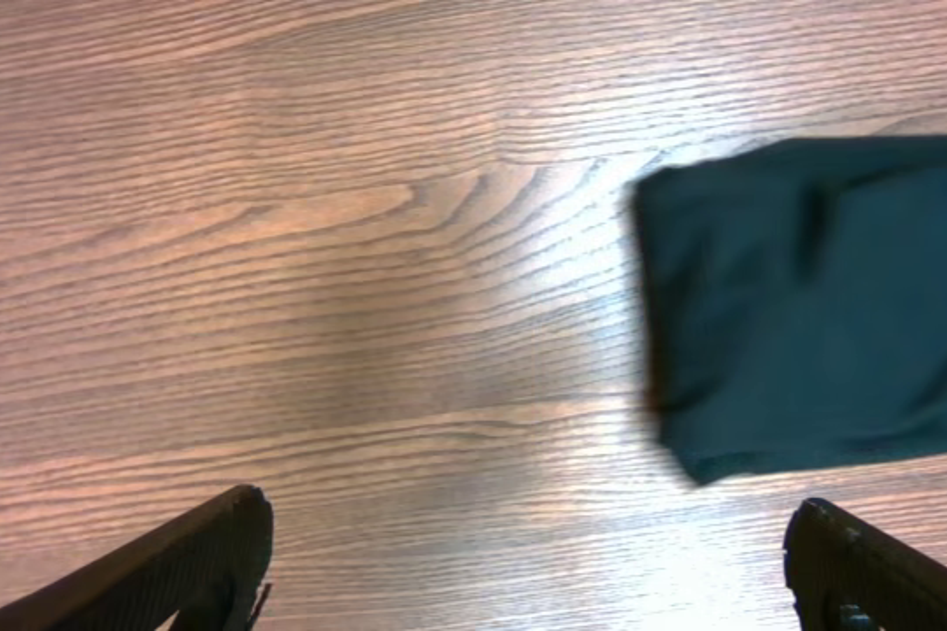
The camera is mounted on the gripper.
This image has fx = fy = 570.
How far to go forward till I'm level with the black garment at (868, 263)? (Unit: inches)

approximately 8.2 inches

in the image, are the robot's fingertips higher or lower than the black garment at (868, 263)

lower

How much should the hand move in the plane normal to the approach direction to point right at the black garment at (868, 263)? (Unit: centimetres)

right 17.6 centimetres / down 3.4 centimetres

